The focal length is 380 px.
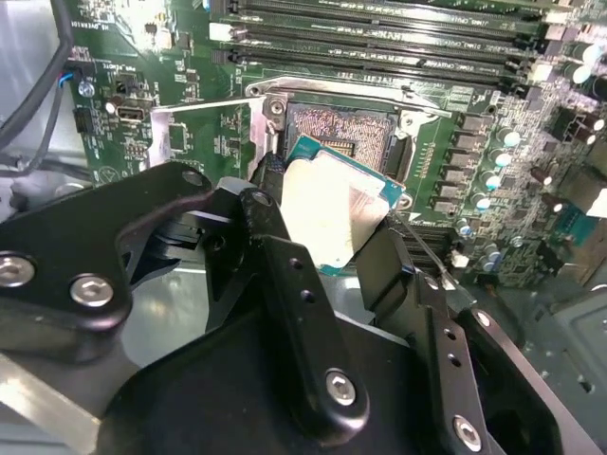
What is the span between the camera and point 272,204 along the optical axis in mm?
111

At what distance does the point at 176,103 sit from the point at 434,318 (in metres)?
0.17

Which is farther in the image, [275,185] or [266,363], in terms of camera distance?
[275,185]

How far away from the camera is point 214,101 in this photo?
18.6cm

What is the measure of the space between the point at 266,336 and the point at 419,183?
175mm

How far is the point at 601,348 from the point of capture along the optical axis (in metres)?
0.19

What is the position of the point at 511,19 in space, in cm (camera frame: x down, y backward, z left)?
(-9.5, -17.2, -9.7)

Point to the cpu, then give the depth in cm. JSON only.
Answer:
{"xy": [328, 204], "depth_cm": 14.2}

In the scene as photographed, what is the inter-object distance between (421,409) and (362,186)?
8.3cm

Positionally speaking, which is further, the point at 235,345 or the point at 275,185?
the point at 275,185

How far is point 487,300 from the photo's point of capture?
0.846 ft

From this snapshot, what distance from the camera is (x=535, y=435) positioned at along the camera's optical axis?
0.276 feet

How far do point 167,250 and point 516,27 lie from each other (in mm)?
183

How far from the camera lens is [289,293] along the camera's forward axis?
0.07m

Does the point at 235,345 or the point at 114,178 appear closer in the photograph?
the point at 235,345

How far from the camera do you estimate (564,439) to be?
0.08 meters

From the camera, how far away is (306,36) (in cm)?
17.8

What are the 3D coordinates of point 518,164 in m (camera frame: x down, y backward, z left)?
(-0.036, -0.216, -0.125)
